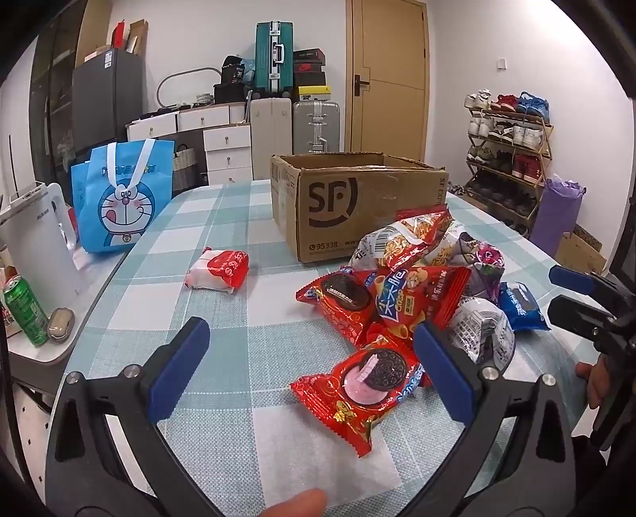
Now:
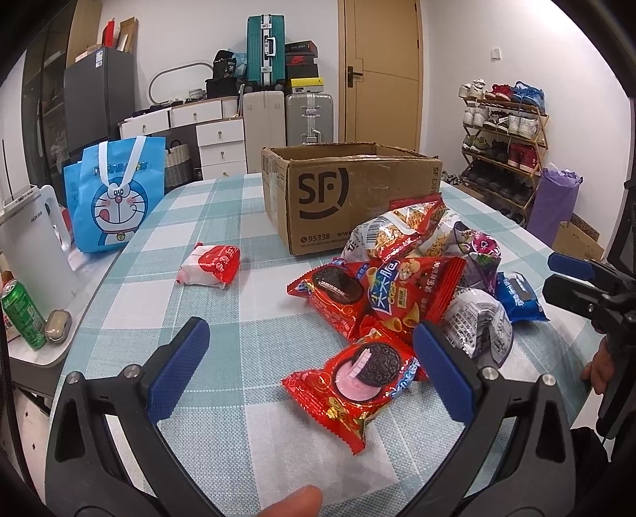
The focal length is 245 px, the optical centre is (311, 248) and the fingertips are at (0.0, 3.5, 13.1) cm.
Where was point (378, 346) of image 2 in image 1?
[385, 352]
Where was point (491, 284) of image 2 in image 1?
[495, 293]
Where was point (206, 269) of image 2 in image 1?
[215, 273]
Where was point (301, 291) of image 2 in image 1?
[310, 298]
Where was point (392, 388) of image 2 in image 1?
[398, 393]
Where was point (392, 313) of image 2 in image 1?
[399, 321]
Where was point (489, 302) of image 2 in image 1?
[492, 310]
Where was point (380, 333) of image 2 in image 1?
[387, 340]
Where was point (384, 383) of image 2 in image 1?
[390, 388]
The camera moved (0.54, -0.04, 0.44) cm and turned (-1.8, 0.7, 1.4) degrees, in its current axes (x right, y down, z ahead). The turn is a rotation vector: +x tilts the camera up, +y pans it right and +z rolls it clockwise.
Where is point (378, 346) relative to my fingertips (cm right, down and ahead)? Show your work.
Same point in image 1: (385, 352)
Lens distortion: too large to triangulate
Depth ≈ 14.4 cm
Right of the camera ≈ 4.3 cm
Down from the camera ≈ 6.3 cm
Offset = (right, down, depth) - fingertips = (4.3, 6.3, 14.4) - (0.0, 3.5, 13.1) = (4.3, 2.8, 1.3) cm
Would the fingertips close on that exact spot? no
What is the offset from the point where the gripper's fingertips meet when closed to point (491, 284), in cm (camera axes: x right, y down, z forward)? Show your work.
Same point in image 1: (495, 293)
Lens distortion: too large to triangulate
Depth ≈ 18.1 cm
Right of the camera ≈ 16.9 cm
Down from the camera ≈ 3.4 cm
Offset = (right, down, depth) - fingertips = (16.9, 3.4, 18.1) - (0.0, 3.5, 13.1) = (16.9, -0.1, 5.0) cm
Would the fingertips close on that exact spot? no
